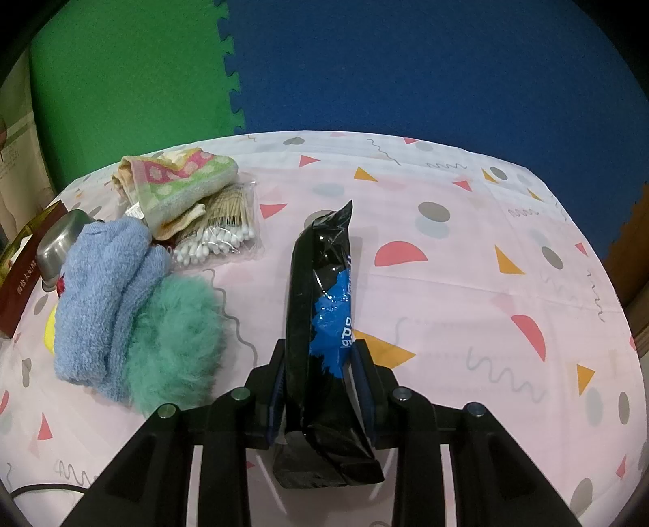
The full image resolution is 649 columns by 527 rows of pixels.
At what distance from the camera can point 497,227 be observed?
194 mm

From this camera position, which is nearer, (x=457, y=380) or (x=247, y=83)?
(x=457, y=380)

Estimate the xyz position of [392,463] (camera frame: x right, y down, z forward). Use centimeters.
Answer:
(3.3, 8.4, 8.8)

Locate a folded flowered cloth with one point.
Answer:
[179, 183]

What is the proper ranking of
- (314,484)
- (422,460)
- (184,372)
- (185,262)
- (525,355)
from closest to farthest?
(422,460) → (314,484) → (184,372) → (525,355) → (185,262)

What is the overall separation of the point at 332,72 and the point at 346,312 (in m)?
0.36

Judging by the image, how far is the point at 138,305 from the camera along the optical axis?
0.356ft

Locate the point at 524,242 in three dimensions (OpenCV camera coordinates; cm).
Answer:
(19.9, -3.7, 18.1)

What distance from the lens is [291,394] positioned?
0.09 meters

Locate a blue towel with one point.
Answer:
[97,300]

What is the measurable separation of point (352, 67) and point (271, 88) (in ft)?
0.43

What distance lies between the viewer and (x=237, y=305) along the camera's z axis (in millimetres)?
146

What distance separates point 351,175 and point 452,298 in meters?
0.17

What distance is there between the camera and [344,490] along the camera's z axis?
3.17 inches

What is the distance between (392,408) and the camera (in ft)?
0.24

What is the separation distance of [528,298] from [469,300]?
2.35 inches

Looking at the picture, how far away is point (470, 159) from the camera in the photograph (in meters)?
0.29

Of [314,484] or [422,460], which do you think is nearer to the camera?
[422,460]

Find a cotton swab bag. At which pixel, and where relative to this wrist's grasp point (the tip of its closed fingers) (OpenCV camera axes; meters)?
(221, 231), offset (-0.071, -0.071, 0.036)

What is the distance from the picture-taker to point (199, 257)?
16.4cm

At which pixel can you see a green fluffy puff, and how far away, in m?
(175, 341), 0.099 m
